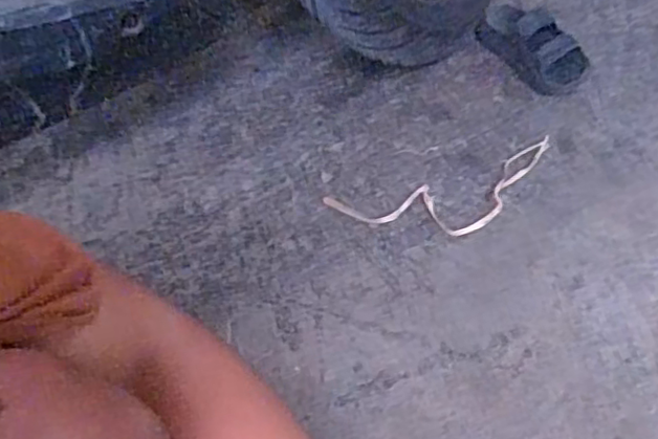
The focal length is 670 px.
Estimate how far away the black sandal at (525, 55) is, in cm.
95.1
